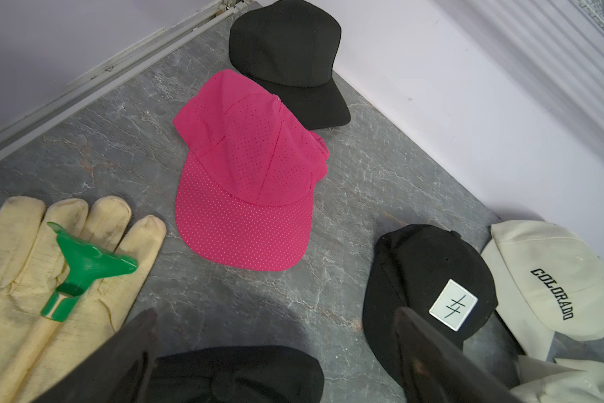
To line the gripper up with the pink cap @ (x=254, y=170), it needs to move 1.9cm to the left.
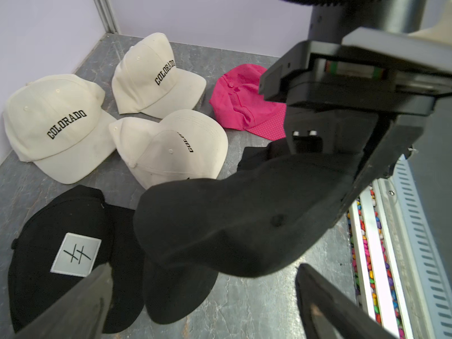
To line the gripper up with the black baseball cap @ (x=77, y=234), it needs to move 18.2cm to the left.
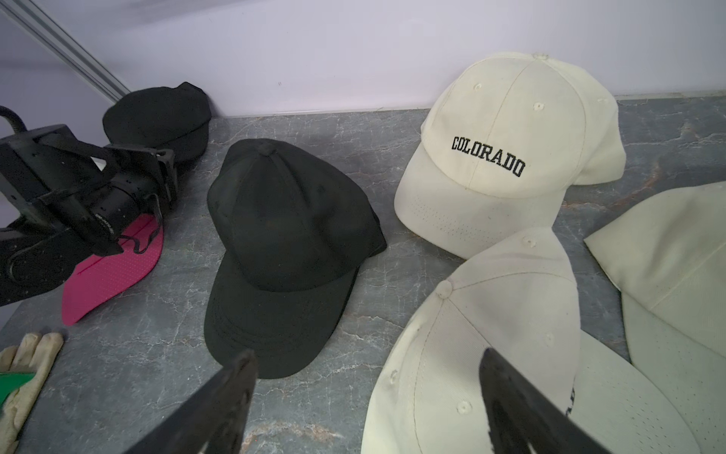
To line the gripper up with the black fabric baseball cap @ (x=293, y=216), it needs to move 6.8cm to the left.
